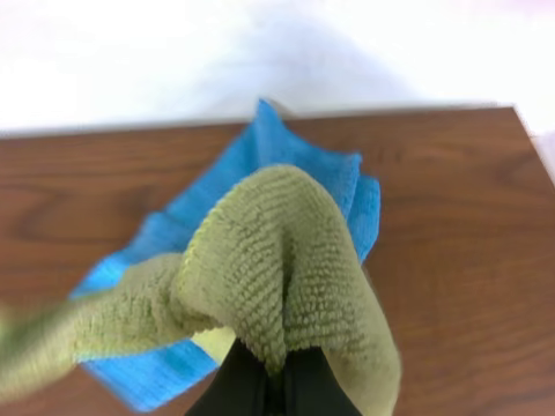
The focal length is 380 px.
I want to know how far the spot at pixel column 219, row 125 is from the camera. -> Estimated at 0.391 meters.
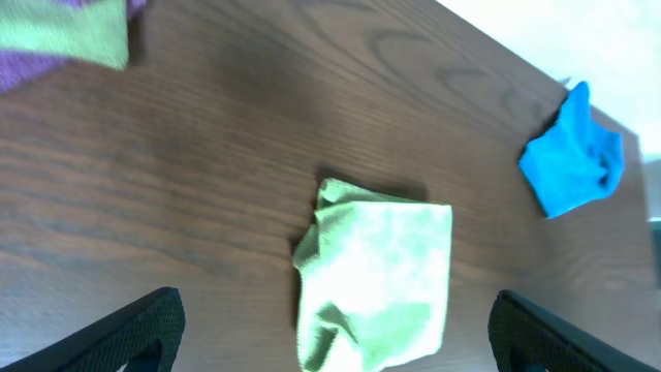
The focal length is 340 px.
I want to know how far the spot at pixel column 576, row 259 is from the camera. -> Estimated at 0.532 meters.
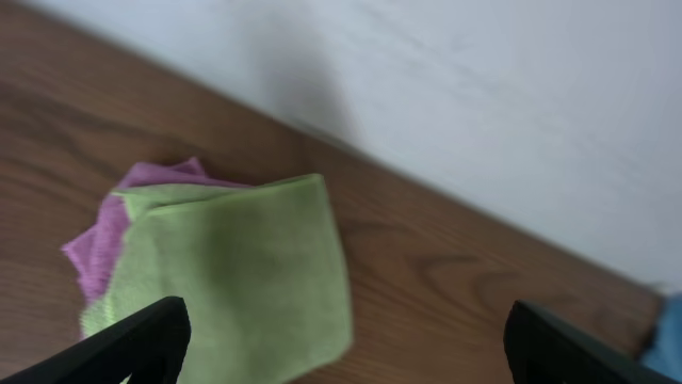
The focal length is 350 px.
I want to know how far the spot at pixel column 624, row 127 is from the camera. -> Estimated at 0.356 meters.
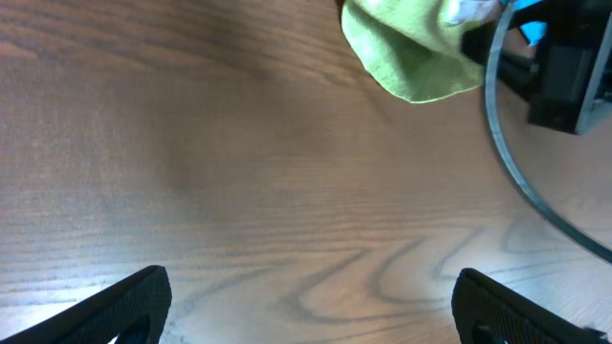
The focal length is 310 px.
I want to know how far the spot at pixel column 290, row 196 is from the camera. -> Estimated at 0.305 meters.
